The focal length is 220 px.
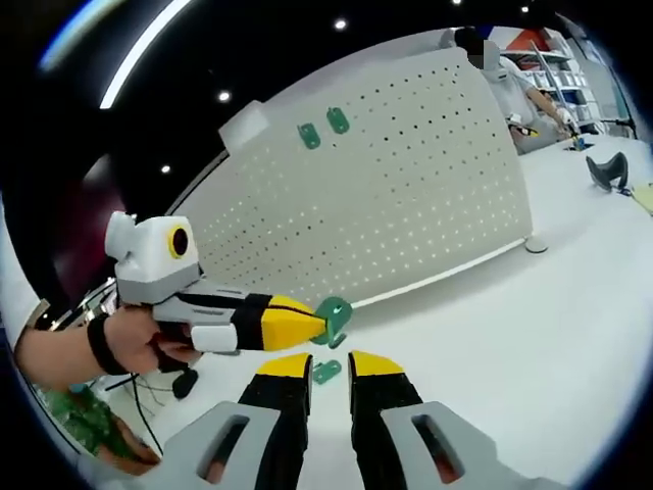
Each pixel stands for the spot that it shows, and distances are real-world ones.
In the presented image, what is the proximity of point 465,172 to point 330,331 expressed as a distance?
30.9cm

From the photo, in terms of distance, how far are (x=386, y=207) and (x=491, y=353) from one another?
260 mm

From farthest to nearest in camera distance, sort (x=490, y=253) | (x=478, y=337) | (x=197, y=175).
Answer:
(x=197, y=175)
(x=490, y=253)
(x=478, y=337)

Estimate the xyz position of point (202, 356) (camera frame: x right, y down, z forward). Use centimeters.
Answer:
(-38.6, 31.6, 51.4)

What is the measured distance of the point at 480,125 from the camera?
0.237 meters

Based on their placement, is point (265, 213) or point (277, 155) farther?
point (265, 213)

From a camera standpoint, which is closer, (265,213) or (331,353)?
(331,353)

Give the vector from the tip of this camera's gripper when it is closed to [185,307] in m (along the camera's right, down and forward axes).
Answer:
(-0.120, -0.014, 0.003)

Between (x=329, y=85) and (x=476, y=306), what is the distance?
9.823ft

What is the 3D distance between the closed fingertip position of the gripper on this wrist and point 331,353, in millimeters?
223

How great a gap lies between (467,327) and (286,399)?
0.262 meters

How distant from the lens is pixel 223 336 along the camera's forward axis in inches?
4.88

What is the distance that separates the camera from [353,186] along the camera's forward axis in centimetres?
32.8

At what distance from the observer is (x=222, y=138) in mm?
2459

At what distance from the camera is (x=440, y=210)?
31.1 cm

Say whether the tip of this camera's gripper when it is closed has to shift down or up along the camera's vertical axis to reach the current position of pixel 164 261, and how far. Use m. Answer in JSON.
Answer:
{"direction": "up", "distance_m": 0.048}

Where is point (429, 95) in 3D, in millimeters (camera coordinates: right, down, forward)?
(152, -241, 240)

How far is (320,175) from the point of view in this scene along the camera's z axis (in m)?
0.331

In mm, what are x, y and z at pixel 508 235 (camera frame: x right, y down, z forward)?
(325, -31, 293)

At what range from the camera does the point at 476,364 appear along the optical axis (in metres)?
0.173

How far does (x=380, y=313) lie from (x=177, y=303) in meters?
0.313

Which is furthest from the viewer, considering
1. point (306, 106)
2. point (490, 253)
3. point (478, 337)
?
point (490, 253)

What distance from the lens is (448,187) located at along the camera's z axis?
29.3 centimetres

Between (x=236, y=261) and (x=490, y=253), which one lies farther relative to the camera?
(x=236, y=261)

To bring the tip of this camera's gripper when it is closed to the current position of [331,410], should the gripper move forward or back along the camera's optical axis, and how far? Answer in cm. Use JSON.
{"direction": "forward", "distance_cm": 8.8}

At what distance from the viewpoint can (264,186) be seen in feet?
1.179

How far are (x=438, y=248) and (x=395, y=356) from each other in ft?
0.635
